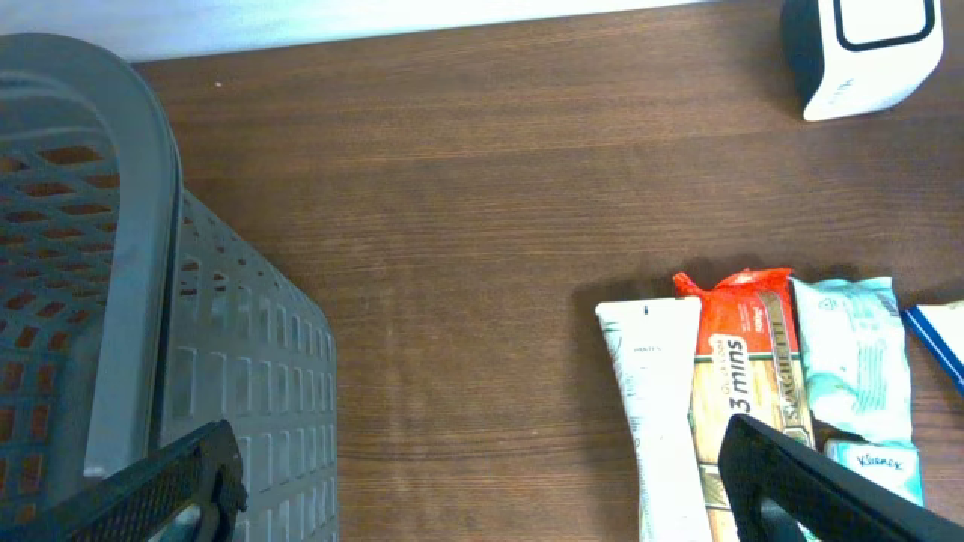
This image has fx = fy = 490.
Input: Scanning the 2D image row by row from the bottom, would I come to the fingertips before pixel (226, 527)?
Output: No.
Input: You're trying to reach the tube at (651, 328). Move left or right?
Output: Hmm, right.
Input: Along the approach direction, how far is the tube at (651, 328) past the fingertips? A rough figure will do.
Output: 0.25 m.
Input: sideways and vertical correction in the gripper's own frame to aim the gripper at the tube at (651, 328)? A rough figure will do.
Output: The gripper should go 0.13 m to the right and 0.13 m down.
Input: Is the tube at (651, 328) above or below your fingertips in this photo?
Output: The tube at (651, 328) appears above the fingertips in the photo.
